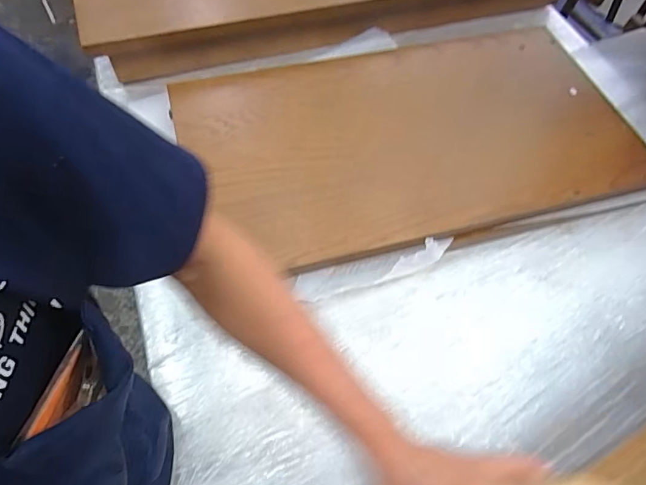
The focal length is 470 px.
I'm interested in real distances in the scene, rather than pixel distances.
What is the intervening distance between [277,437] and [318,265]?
222 millimetres

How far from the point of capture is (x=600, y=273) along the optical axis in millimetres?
698

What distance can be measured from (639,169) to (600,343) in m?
0.314

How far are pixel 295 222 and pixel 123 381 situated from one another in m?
0.409

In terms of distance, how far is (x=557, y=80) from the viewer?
856 millimetres

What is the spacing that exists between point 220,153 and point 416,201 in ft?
0.996

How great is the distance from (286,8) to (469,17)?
1.461 ft

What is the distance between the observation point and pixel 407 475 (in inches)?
13.50

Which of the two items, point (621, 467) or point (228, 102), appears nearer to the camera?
point (621, 467)

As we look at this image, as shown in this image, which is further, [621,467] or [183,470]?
[183,470]

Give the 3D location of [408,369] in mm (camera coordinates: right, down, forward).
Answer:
(112, 166, 607)

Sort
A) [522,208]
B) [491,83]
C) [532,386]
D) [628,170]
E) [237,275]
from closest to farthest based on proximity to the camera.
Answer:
[237,275], [532,386], [522,208], [628,170], [491,83]

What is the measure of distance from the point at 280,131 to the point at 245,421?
436 millimetres

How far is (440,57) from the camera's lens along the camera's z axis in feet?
2.887

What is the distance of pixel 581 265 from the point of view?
0.705 metres

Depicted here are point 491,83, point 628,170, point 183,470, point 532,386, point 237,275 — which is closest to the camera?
point 237,275

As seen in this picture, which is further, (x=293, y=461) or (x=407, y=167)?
(x=407, y=167)

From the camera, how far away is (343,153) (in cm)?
72.5

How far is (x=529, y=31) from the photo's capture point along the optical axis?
0.933m

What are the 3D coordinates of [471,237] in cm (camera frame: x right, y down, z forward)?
(22.1, -0.7, 69.4)

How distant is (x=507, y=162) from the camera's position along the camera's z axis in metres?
0.732

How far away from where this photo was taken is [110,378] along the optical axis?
261 mm

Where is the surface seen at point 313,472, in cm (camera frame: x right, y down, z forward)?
(-1.1, 26.5, 53.4)
